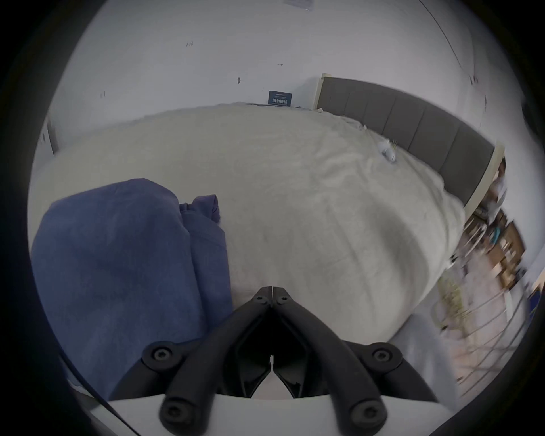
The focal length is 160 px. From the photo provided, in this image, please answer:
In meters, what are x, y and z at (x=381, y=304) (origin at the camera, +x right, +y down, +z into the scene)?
(0.109, 0.086, 0.122)

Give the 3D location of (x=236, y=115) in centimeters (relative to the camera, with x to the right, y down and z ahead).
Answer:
(-13.2, -36.7, 48.9)

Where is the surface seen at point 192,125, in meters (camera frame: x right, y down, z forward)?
(-0.229, -0.267, 0.372)

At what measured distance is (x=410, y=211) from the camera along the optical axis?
0.806ft

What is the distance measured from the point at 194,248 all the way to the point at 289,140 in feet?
1.07

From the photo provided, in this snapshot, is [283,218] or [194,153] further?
[194,153]

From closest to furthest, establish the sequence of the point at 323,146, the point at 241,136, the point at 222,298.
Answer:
the point at 222,298 < the point at 241,136 < the point at 323,146

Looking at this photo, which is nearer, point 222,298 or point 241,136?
point 222,298

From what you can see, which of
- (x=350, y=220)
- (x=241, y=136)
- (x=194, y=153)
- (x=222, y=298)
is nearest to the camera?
(x=222, y=298)

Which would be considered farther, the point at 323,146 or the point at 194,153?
the point at 323,146

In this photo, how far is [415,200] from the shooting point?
28.3 centimetres

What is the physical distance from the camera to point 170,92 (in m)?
0.66

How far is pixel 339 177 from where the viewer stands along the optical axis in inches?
10.43

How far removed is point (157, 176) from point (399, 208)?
409 millimetres

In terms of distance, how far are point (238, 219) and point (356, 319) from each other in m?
0.15

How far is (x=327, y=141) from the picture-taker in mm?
390

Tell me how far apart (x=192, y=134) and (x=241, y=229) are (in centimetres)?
29.9

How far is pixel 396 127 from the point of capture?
19.17 inches

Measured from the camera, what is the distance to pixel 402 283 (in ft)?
0.46

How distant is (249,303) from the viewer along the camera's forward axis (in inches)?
3.31

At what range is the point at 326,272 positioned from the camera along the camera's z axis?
138 mm

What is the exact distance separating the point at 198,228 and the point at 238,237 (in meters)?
0.05

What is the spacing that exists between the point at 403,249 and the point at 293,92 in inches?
48.52
